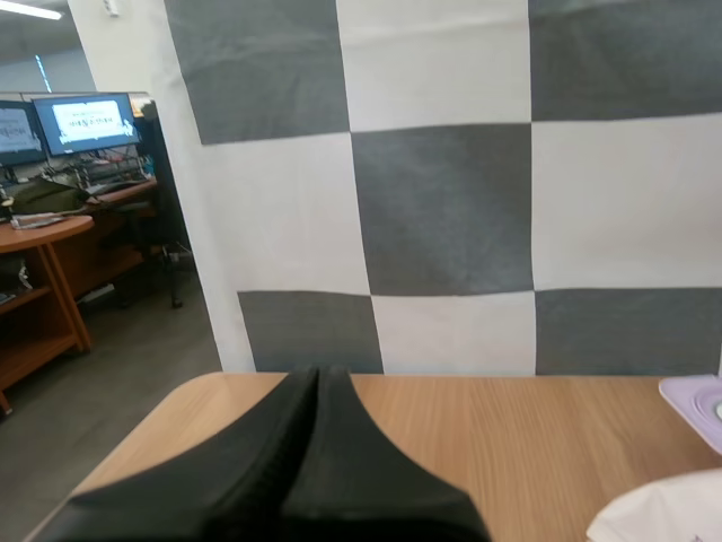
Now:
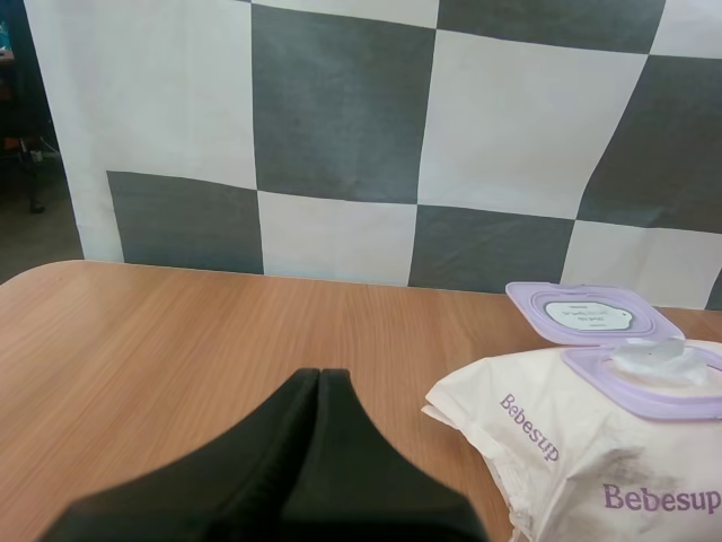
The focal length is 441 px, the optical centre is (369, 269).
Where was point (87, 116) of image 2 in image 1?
[219, 248]
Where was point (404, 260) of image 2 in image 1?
[527, 348]
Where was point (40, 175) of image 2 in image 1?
[177, 273]
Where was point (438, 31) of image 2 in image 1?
[533, 123]
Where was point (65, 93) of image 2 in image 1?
[202, 232]
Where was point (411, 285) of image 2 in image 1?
[538, 374]
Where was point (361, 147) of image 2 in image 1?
[468, 242]
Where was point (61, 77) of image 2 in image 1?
[199, 220]
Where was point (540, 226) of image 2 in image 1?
[682, 298]
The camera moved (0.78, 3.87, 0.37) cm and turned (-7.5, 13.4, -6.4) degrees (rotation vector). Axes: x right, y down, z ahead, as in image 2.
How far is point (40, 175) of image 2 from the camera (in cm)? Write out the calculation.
Same point in image 1: (177, 273)
Lens distortion: small
With the camera's turn undone = (177, 273) rotated by (7.5, -13.4, 6.4) degrees = (39, 180)
Parallax in y = 180 - 175 = 5 px, too small to triangulate
Depth: about 227.8 cm
